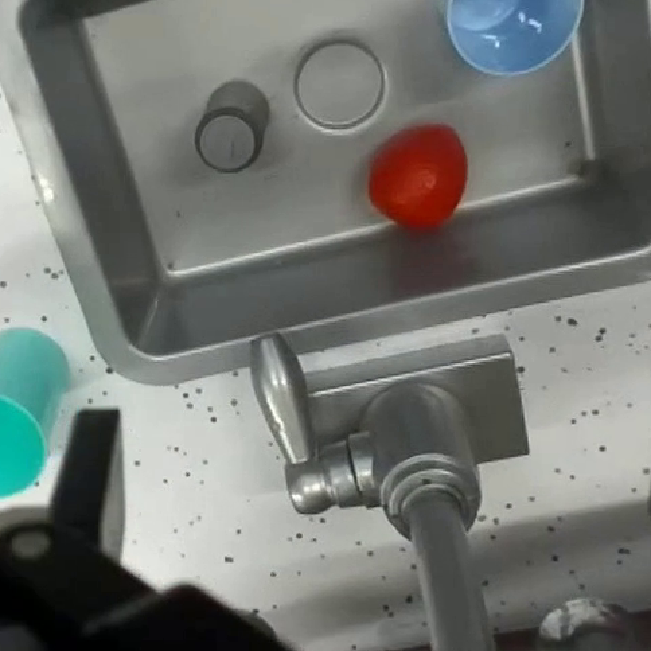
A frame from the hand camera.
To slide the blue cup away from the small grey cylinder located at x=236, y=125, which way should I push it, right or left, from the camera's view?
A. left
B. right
B
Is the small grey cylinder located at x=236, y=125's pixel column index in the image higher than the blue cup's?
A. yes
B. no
B
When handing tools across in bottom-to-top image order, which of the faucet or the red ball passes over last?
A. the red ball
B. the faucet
A
